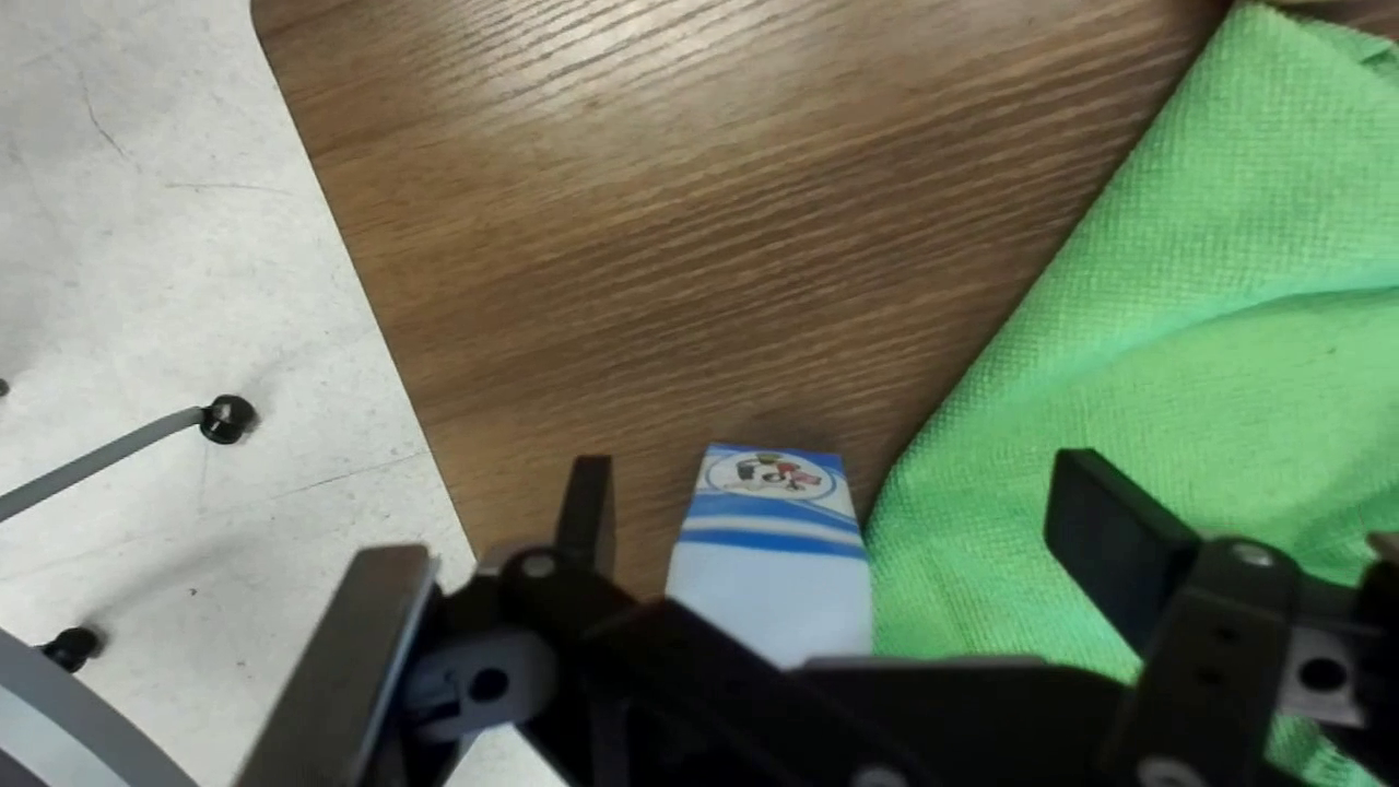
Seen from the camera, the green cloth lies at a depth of one hundred ninety-seven millimetres.
